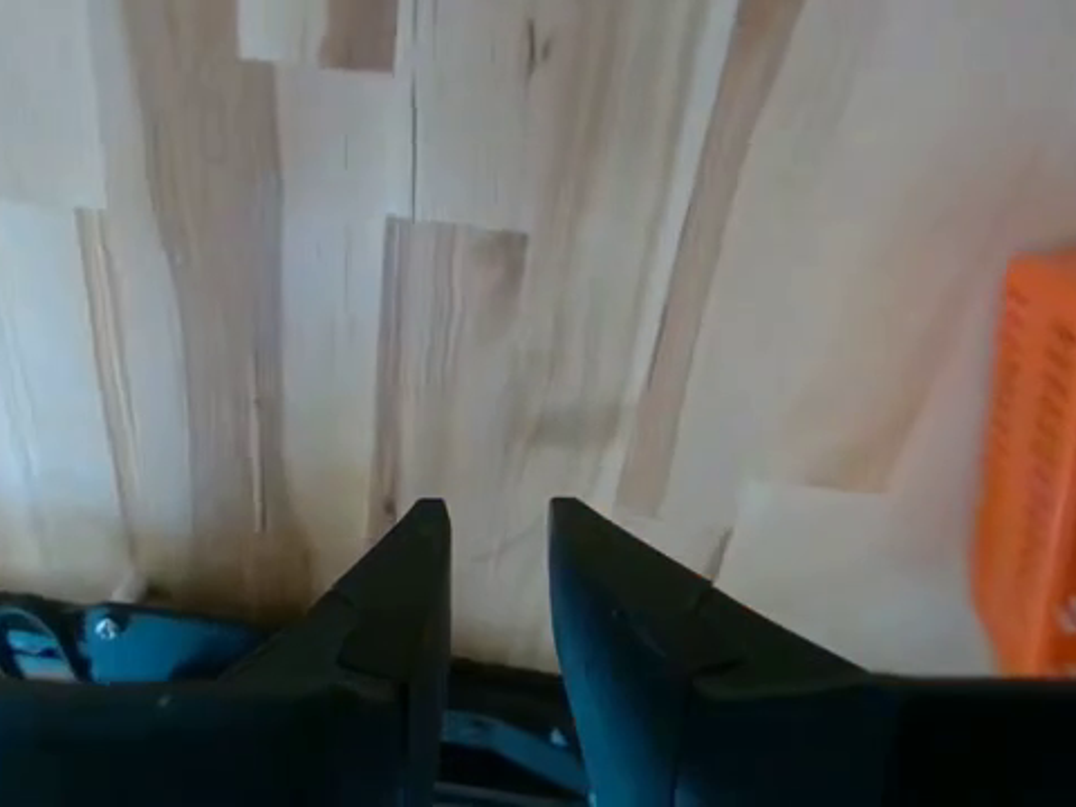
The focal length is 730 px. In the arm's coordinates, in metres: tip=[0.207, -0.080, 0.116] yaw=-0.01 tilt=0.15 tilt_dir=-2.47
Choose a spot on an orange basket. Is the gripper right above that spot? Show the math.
Orange basket: pixel (1063, 530)
Going straight down, the gripper lands at: (521, 291)
Gap right in the picture: about 0.140 m
Gap up in the picture: about -0.043 m
Picture right, in the arm's axes = (cos(yaw), sin(yaw)) = (cos(-0.01), sin(-0.01)) = (1.000, -0.010)
Picture up, in the arm's axes = (-sin(yaw), cos(yaw)) = (0.010, 1.000)
Move = gap right * picture right + gap up * picture up = 0.140 * (1.000, -0.010) + (-0.043) * (0.010, 1.000) = (0.140, -0.044) m
Target = tip + move = (0.207, -0.080) + (0.140, -0.044) = (0.347, -0.124) m
Distance to move = sqrt(0.140^2 + (-0.044)^2) = 0.147 m
Lined up (within 0.02 m)? 0.147 >= 0.02, so no
